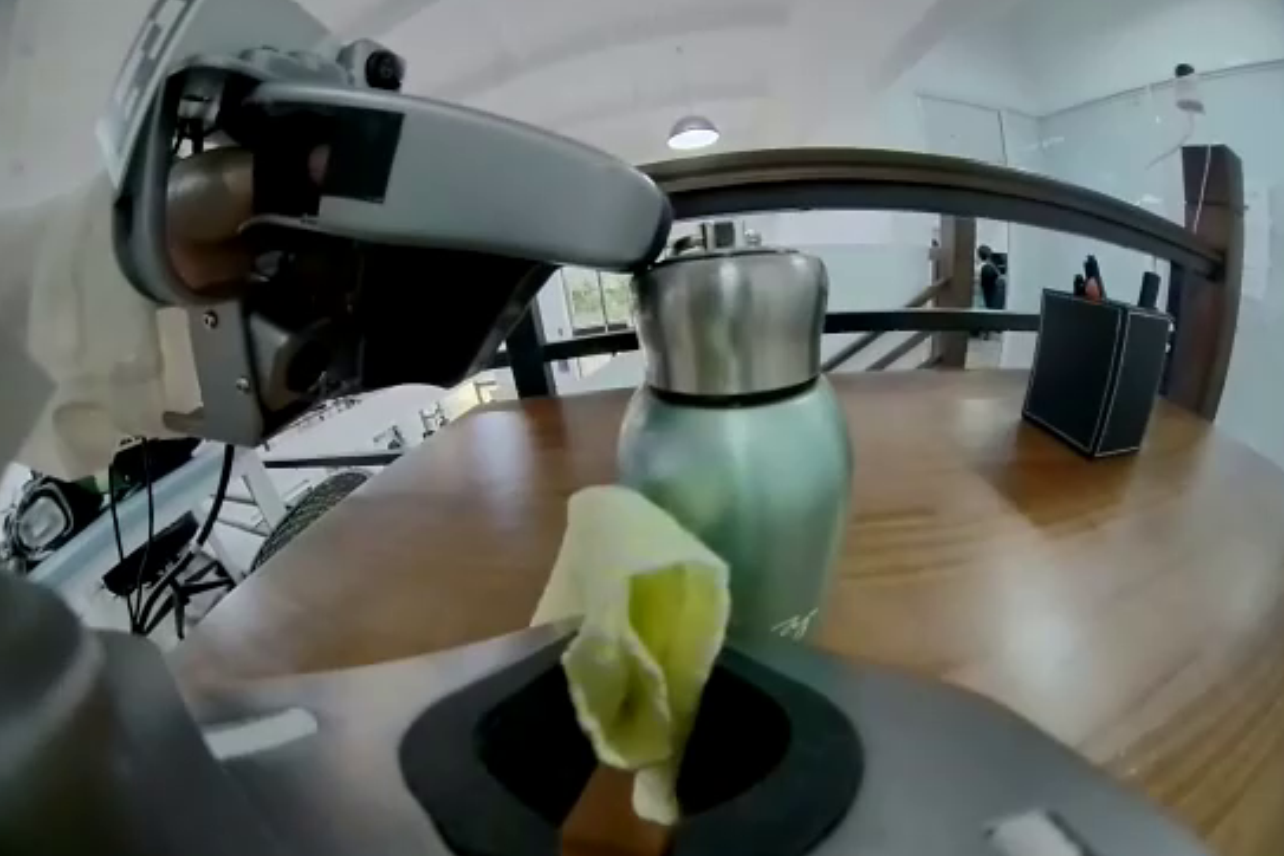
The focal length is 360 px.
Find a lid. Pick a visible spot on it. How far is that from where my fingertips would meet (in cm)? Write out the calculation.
Where the fingertips would meet: pixel (613, 608), depth: about 10.7 cm
Lid: pixel (729, 322), depth: about 7.6 cm
Forward = object depth - fingertip depth = 7.6 - 10.7 = -3.1 cm
Right of the fingertips: about 2.8 cm
Down from the fingertips: about -7.9 cm
Straight-line distance = sqrt(forward^2 + right^2 + down^2) = sqrt((-3.1)^2 + 2.8^2 + (-7.9)^2) = 8.9 cm
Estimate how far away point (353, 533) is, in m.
0.242
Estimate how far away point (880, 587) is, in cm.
13.8
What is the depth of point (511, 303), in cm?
11.1
